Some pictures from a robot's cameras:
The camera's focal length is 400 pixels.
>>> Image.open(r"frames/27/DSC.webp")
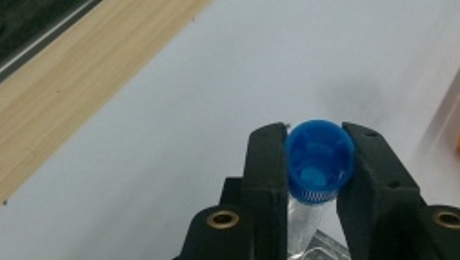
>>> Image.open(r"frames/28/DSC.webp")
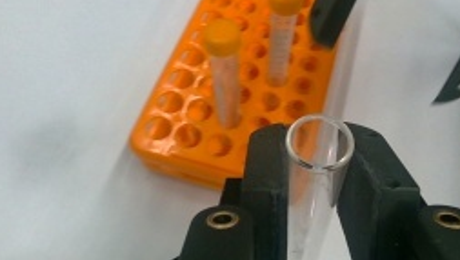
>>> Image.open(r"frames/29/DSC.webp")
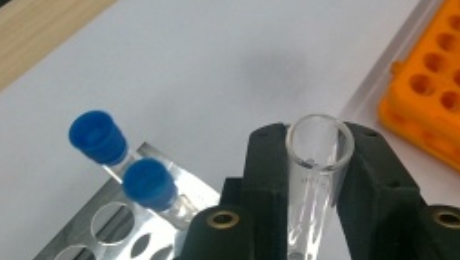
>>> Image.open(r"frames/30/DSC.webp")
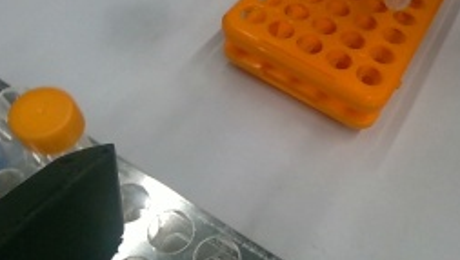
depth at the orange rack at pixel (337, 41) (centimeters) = 26
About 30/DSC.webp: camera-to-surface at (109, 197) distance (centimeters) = 9
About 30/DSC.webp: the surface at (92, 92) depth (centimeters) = 30
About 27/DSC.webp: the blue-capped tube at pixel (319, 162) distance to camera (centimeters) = 9
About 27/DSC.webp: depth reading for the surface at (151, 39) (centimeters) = 37
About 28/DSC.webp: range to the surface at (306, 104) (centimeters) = 29
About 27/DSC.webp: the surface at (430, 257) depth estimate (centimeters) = 6
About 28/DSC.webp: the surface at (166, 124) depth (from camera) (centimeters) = 29
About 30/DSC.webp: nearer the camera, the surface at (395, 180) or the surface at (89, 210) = surface at (89, 210)
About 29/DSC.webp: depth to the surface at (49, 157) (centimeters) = 29
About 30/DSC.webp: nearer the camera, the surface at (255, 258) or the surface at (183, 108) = surface at (255, 258)
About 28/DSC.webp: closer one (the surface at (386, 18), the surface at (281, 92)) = surface at (281, 92)
